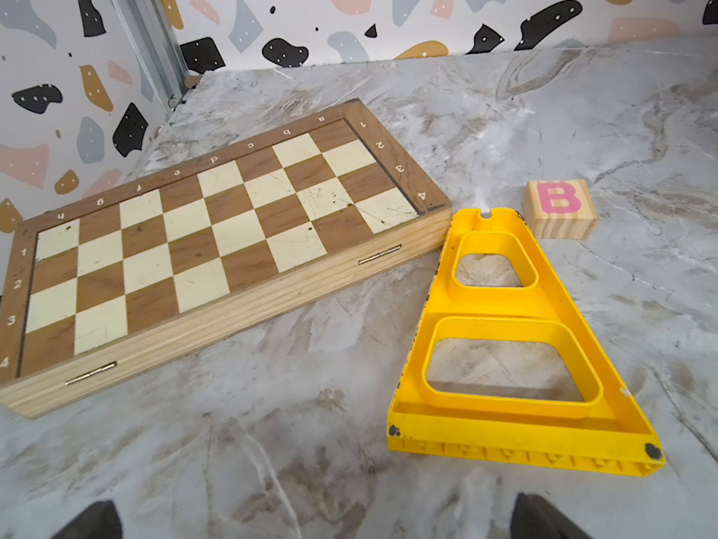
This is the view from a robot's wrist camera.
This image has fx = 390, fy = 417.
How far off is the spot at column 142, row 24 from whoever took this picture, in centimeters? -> Depth: 40.3 cm.
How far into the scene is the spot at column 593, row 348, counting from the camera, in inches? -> 6.9 in from the camera.
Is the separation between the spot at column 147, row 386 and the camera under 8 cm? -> no
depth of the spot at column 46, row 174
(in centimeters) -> I'd estimate 33.5 cm.
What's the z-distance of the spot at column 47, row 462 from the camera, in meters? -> Close to 0.167 m.
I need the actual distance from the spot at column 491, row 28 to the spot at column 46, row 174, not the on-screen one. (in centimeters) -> Approximately 42.4 cm.
